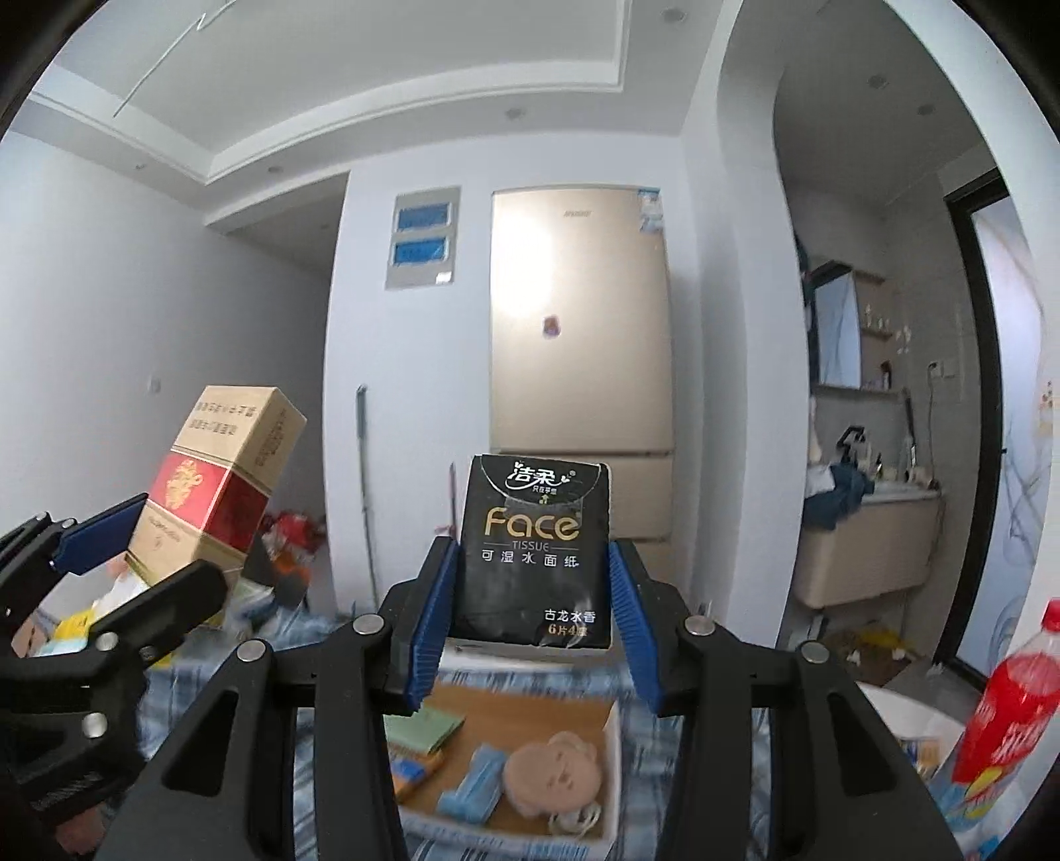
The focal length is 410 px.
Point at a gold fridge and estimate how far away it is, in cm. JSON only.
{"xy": [580, 318], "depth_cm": 109.8}
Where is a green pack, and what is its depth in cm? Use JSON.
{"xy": [424, 725], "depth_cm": 32.8}
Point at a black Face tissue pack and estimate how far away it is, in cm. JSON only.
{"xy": [533, 550], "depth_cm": 11.6}
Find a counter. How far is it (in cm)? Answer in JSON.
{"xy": [868, 537], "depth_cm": 104.4}
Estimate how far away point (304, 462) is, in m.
3.276
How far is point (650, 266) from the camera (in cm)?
106.3
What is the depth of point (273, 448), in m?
0.125
